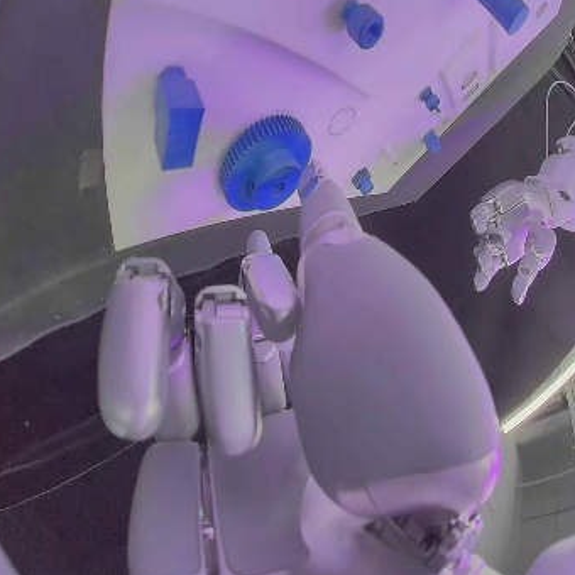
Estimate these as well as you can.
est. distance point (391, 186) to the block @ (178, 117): 39.4 cm
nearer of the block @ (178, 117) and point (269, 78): the block @ (178, 117)
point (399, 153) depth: 25.6 cm
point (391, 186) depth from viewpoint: 37.0 cm
